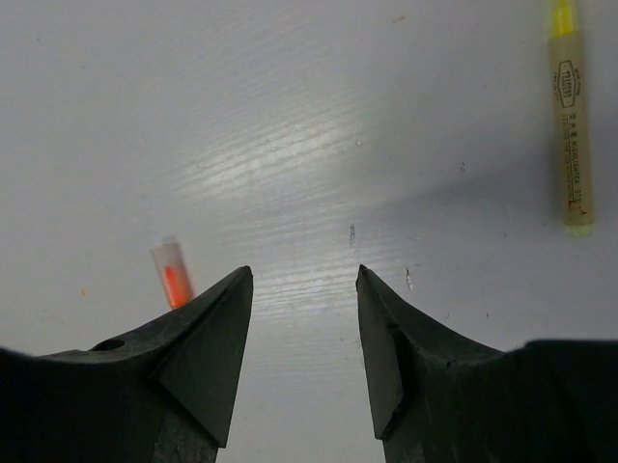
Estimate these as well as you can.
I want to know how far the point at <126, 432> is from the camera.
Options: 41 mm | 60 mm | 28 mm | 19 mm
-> 60 mm
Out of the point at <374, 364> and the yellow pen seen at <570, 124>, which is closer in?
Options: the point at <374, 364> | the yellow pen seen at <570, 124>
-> the point at <374, 364>
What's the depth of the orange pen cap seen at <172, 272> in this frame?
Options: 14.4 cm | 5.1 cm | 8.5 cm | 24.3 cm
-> 24.3 cm
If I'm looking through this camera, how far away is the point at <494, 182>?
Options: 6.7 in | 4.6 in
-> 6.7 in
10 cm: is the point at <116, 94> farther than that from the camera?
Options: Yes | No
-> Yes
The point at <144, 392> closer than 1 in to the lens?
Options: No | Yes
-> No
